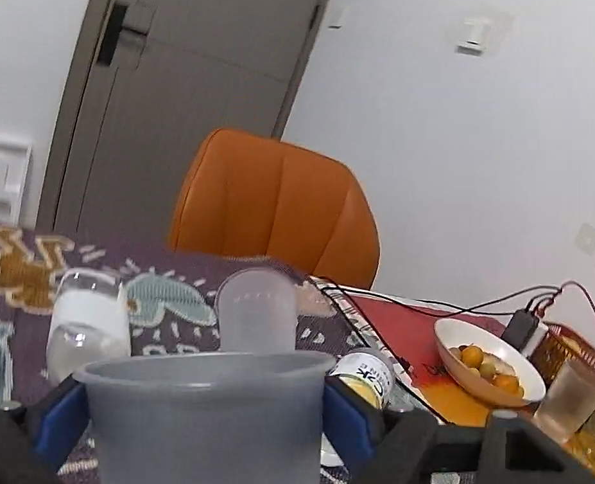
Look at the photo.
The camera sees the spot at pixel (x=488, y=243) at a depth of 1.07m.
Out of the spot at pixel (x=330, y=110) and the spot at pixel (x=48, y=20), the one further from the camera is the spot at pixel (x=330, y=110).
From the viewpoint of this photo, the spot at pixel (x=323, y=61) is 1.76m away.
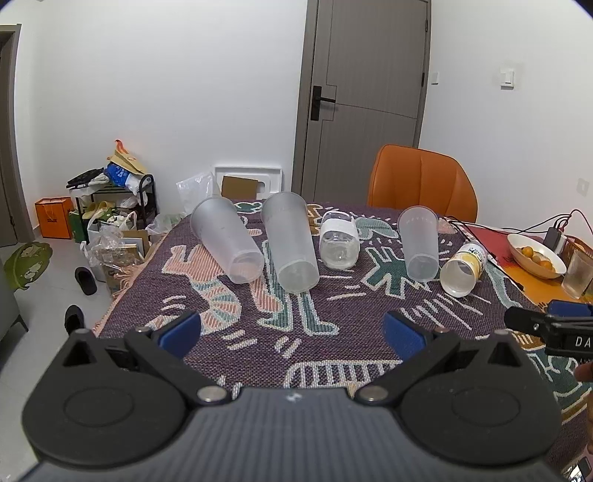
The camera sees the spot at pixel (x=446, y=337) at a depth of 0.08m.
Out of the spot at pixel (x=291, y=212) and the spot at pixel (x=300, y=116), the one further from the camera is the spot at pixel (x=300, y=116).
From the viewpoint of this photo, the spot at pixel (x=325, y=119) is 1.65m away.
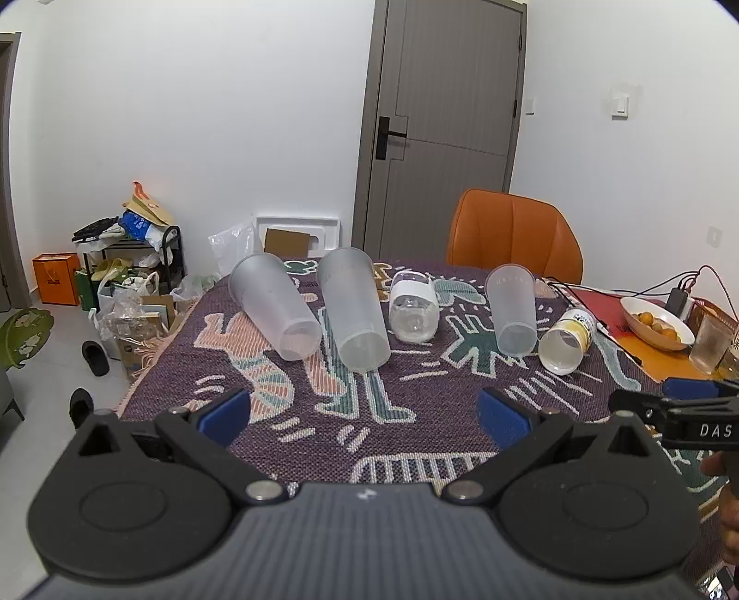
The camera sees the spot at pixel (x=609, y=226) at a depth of 1.02m.
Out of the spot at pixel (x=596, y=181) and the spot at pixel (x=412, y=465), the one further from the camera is the spot at pixel (x=596, y=181).
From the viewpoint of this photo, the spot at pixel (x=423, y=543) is 0.04m away.
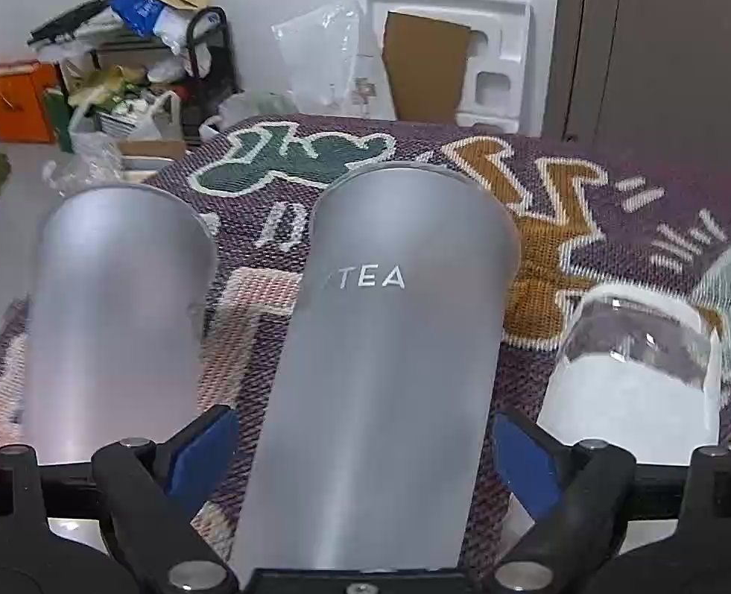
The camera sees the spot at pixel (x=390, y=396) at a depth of 0.16m.
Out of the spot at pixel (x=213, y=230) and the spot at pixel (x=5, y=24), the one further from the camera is the spot at pixel (x=5, y=24).
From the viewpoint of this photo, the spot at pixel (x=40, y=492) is 0.07m away.
